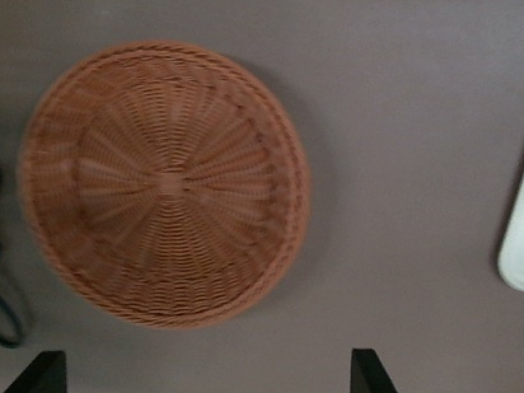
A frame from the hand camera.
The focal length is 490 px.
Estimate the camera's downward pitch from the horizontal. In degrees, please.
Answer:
74
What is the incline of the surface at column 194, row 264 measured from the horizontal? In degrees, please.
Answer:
7
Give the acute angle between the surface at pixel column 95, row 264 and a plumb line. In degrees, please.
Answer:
35
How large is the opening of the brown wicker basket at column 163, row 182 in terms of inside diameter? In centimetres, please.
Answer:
27.4
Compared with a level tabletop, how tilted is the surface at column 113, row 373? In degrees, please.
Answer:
0
